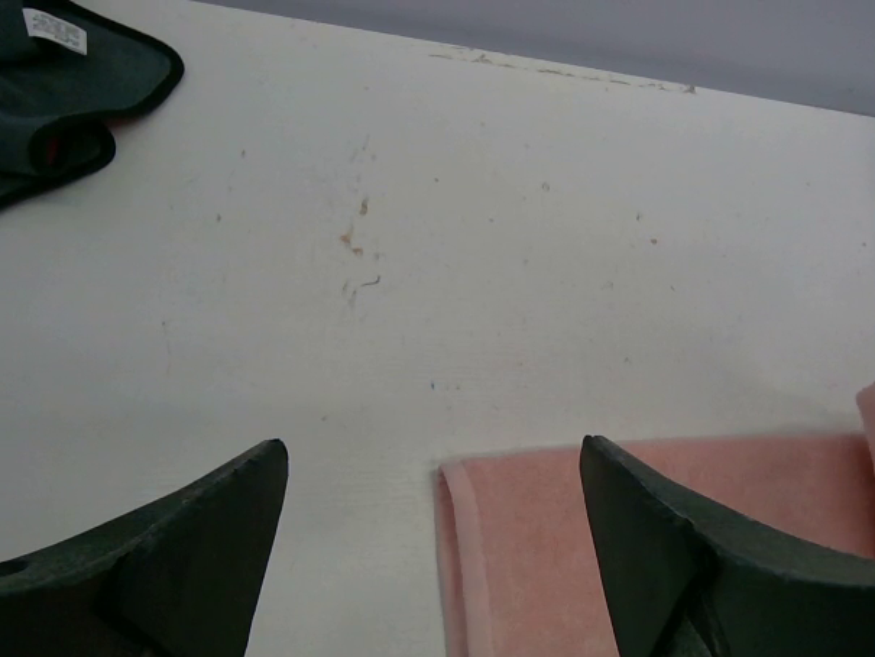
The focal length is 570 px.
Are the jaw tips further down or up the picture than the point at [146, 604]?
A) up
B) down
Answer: A)
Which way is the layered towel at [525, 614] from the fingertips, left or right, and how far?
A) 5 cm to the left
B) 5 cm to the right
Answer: B)
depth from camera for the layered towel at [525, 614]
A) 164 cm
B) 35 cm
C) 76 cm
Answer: B)
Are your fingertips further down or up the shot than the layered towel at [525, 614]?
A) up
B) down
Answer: A)
